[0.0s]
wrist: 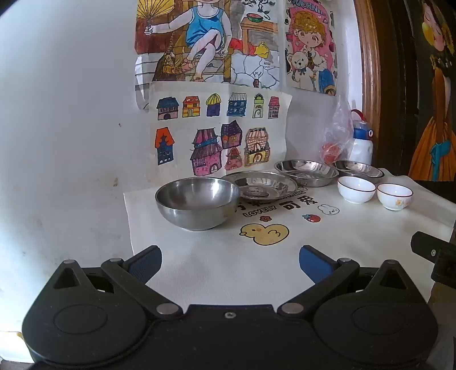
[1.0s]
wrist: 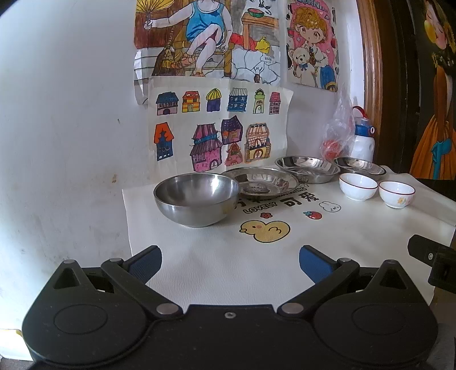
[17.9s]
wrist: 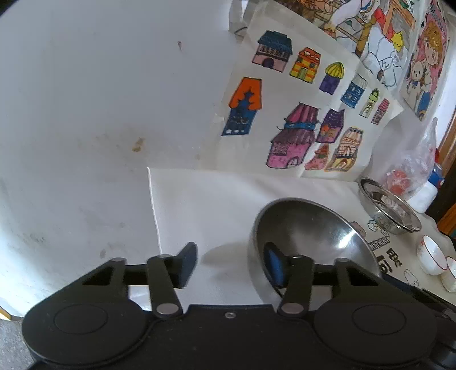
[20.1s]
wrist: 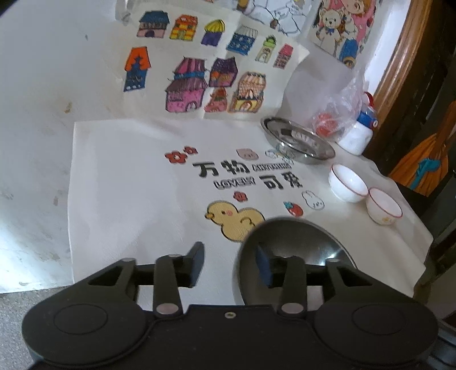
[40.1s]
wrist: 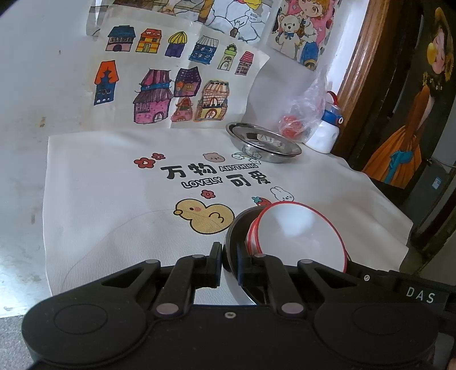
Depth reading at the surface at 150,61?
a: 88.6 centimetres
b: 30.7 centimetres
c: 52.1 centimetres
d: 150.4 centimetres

b

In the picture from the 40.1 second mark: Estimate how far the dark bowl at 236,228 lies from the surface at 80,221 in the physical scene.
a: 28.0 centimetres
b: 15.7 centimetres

b

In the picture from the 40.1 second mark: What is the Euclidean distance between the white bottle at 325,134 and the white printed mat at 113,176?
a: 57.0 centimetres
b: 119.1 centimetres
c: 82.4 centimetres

a

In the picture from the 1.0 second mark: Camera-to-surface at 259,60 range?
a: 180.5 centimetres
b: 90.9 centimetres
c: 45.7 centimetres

c

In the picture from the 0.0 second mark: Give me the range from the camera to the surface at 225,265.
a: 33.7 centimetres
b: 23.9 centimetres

b

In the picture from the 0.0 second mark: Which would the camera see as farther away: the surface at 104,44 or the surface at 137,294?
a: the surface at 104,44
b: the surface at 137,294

a

